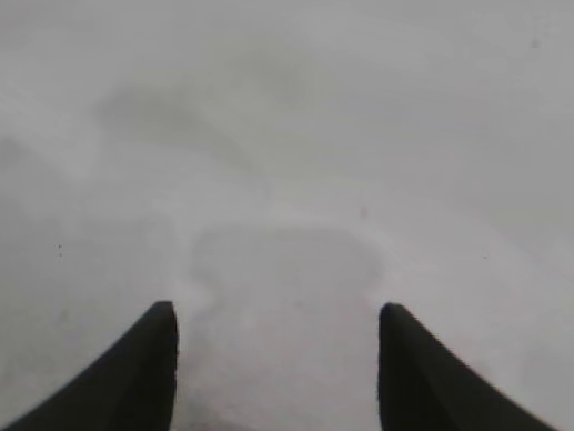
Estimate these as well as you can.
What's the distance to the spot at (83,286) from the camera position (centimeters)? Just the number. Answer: 25.0
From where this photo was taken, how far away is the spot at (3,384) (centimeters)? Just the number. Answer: 24.8
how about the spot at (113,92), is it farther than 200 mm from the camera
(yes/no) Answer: yes
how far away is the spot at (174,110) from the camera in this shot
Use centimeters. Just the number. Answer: 27.0
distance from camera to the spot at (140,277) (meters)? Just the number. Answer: 0.250
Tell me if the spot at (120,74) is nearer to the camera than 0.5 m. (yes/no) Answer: yes
